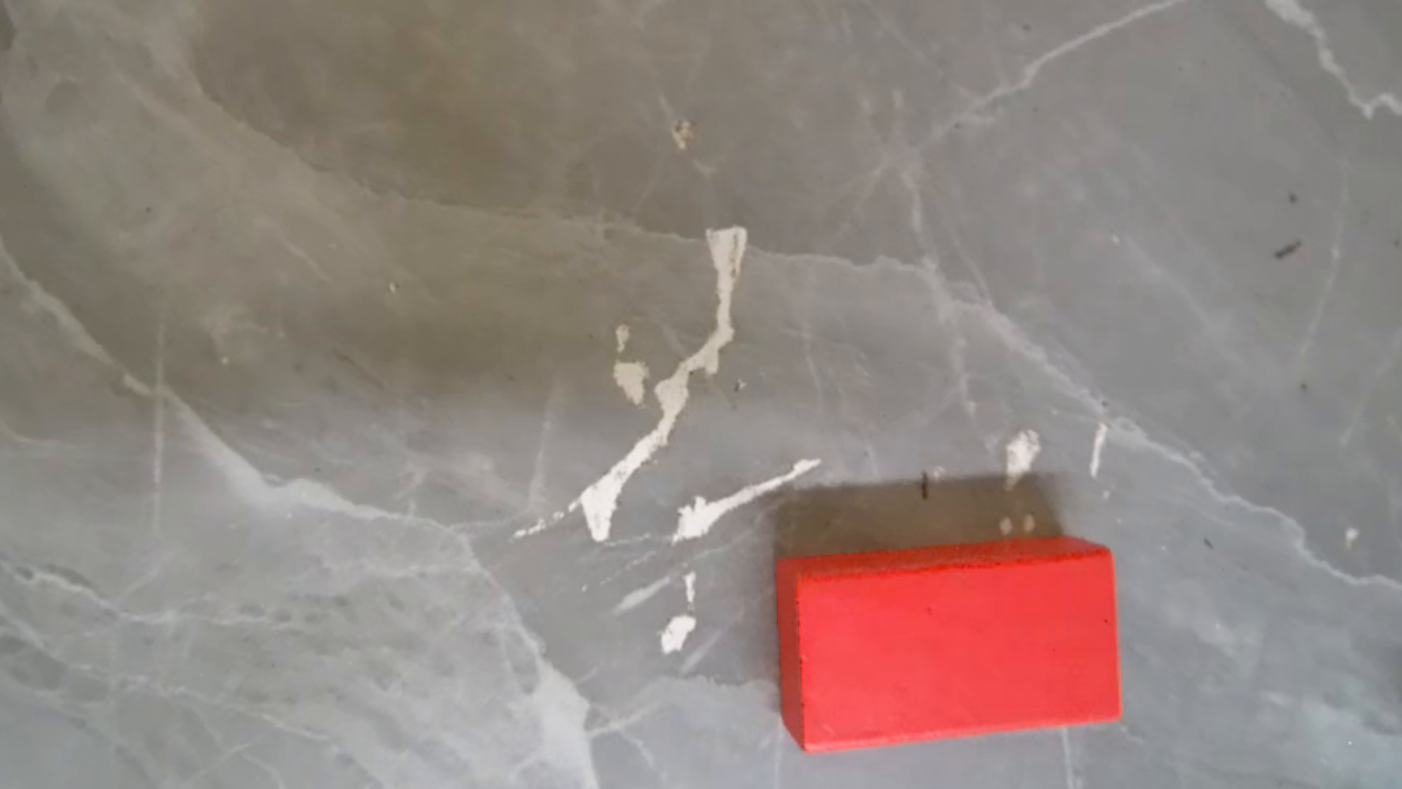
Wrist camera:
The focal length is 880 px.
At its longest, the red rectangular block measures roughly 6.1 cm.
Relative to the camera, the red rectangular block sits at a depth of 15.5 cm.
